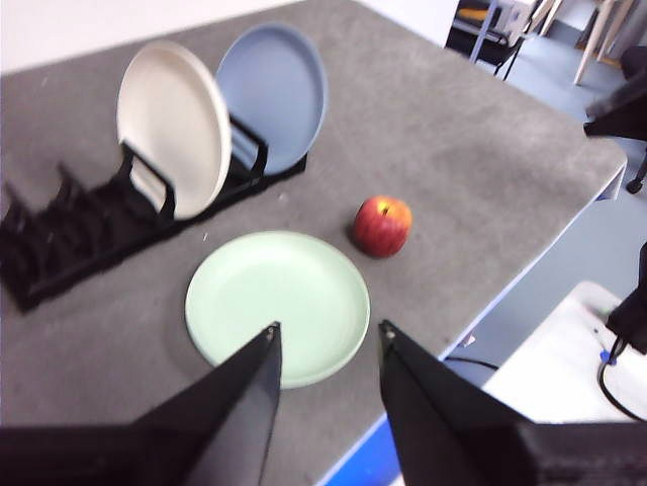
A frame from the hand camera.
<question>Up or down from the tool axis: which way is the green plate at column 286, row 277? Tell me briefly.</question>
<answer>It's down in the gripper's frame.</answer>
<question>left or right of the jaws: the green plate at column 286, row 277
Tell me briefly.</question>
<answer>The answer is left.</answer>
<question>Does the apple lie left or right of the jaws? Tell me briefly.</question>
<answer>My answer: right.</answer>
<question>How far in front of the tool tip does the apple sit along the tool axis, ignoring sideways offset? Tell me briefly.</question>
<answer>41.4 cm more.</answer>
